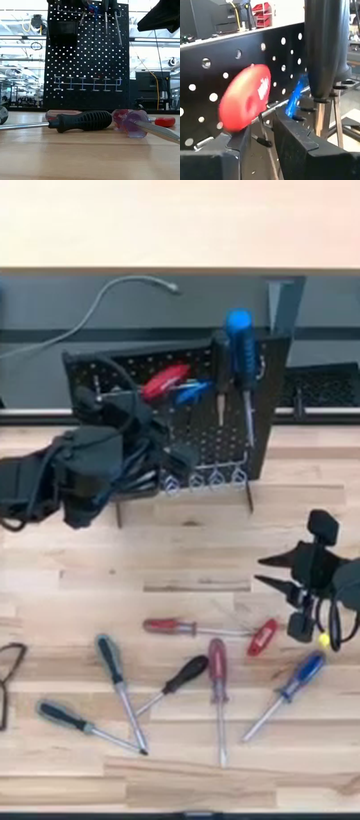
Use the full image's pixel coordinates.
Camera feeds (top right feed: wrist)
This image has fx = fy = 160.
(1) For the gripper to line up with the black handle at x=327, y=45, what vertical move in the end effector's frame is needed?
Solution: 4.6cm up
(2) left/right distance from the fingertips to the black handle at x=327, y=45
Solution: 5.0cm to the right
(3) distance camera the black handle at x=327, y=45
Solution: 12.4cm
